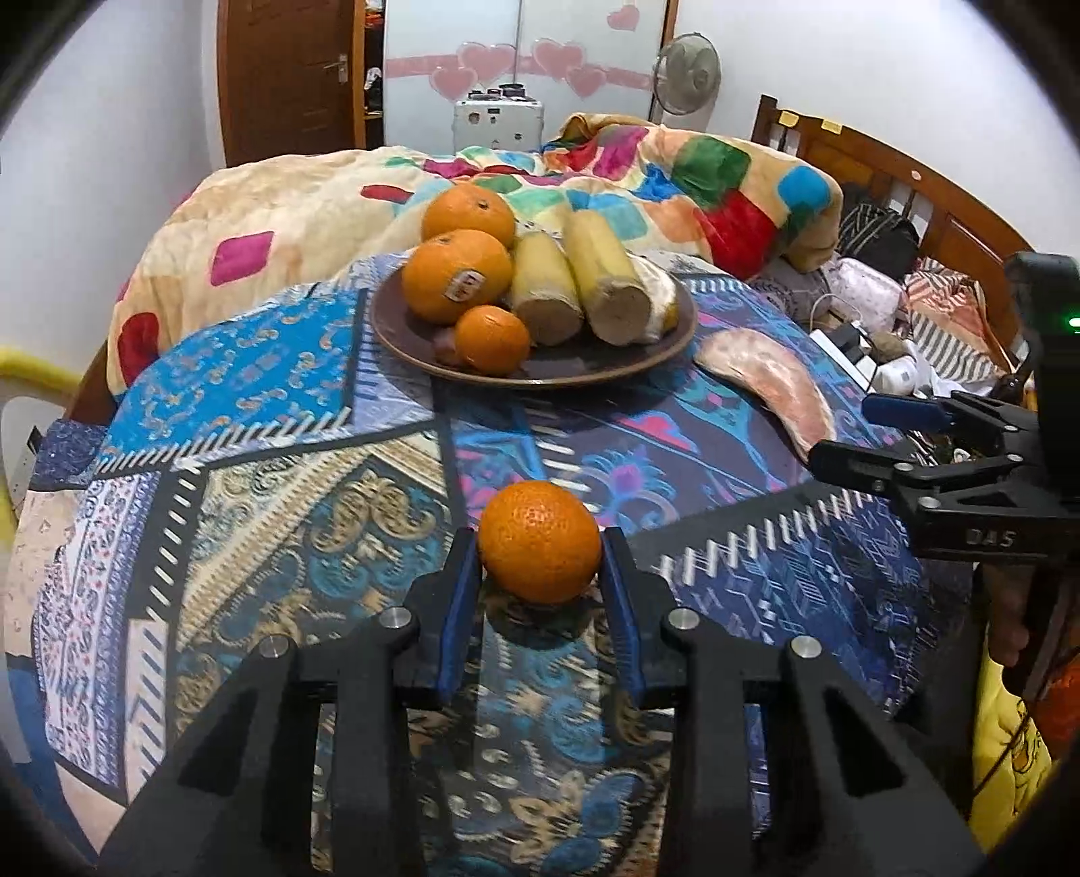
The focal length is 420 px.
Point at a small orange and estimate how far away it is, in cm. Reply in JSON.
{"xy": [538, 537], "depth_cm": 10.4}
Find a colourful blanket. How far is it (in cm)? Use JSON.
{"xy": [268, 227], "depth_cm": 41.9}
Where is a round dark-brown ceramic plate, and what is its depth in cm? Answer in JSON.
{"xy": [582, 360], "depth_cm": 20.7}
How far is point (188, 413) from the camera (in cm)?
17.7
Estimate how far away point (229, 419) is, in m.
0.175
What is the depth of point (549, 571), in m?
0.103
